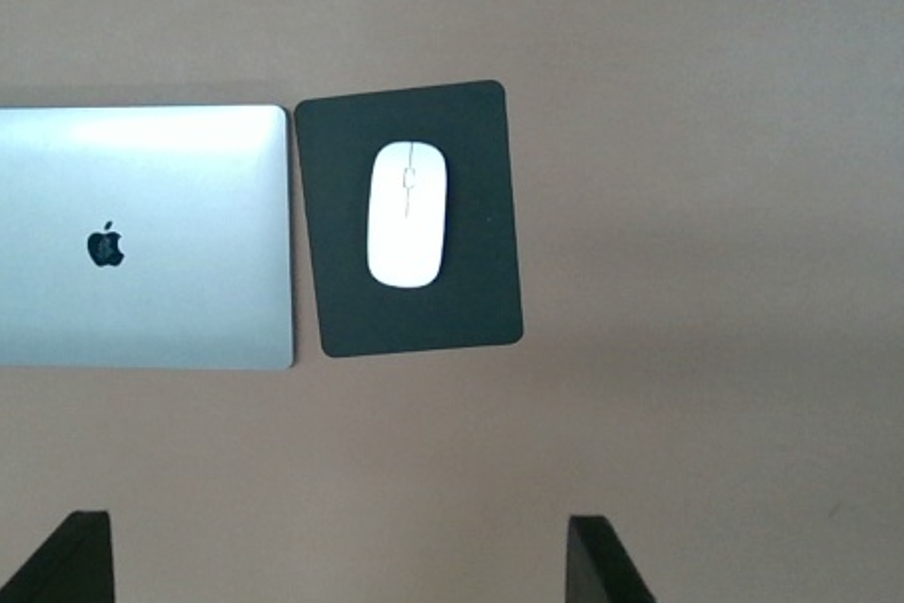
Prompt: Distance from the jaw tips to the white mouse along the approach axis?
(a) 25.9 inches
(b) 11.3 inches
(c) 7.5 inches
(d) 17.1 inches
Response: (d)

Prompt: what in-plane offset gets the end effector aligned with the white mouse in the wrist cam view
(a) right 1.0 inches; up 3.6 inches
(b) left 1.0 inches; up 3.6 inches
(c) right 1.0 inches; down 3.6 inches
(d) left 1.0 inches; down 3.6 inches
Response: (a)

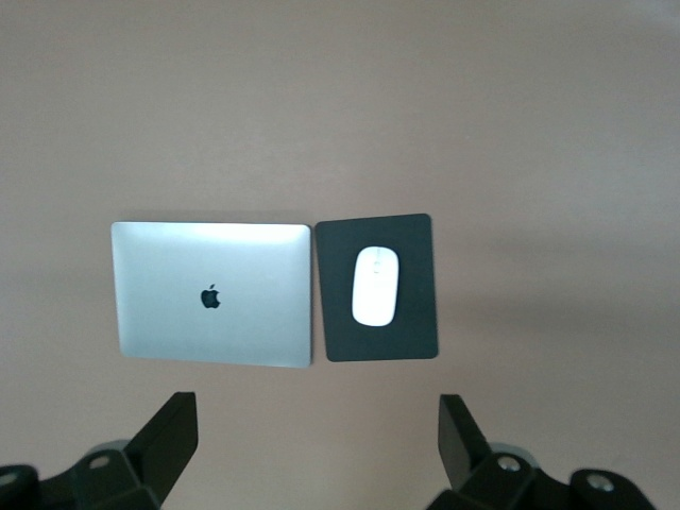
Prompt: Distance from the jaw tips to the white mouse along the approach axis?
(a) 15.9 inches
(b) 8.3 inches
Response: (a)

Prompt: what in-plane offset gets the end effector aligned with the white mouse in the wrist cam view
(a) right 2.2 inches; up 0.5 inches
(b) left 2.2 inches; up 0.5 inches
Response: (a)

